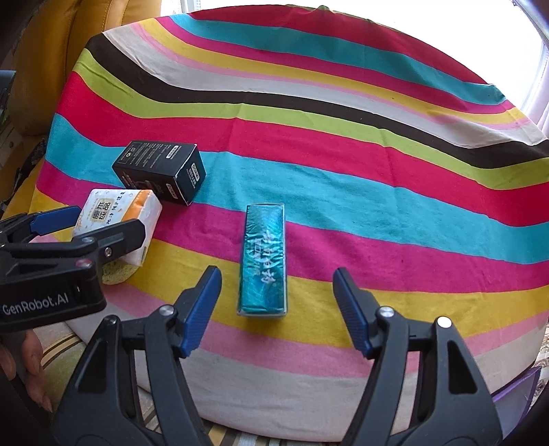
<question>Check which of the striped cloth at <377, 171> and the teal box at <264, 260> is farther from the camera. Answer in a sentence.</question>
<answer>Checking the striped cloth at <377, 171> against the teal box at <264, 260>, the farther from the camera turns out to be the striped cloth.</answer>
<question>how far apart pixel <277, 257> and the striped cloth at <377, 171>
Roughly is fine. Answer in a sentence.</question>
<answer>The distance separating pixel <277, 257> and the striped cloth at <377, 171> is roughly 152 mm.</answer>
<question>Estimate how far from the lens pixel <248, 363> is. Roughly is fine. Answer in a sentence.</question>
<answer>In this image, the depth of pixel <248, 363> is roughly 111 mm.</answer>
<question>For this image, determine the depth of pixel <211, 383>. Roughly is fine. Answer in a sentence.</question>
<answer>The range from the camera to pixel <211, 383> is 101 mm.</answer>
<question>Find the distance between pixel <114, 306> and the camera. Roughly is fine. Answer in a sentence.</question>
<answer>From the lens, pixel <114, 306> is about 121 mm away.</answer>
<question>Judging from the image, how far is the teal box at <264, 260> from pixel <174, 207>? Roughly is fine. Answer in a sentence.</question>
<answer>Between the teal box at <264, 260> and pixel <174, 207>, the distance is 105 mm.</answer>
<question>Distance from pixel <211, 383> to pixel <414, 186>? Roughly is fine. Answer in a sentence.</question>
<answer>A string stretched from pixel <414, 186> to pixel <211, 383> would measure 256 mm.</answer>
<question>distance from camera to pixel <414, 186>? Roughly is fine. Answer in a sentence.</question>
<answer>Along the camera's viewing axis, pixel <414, 186> is 194 mm out.</answer>
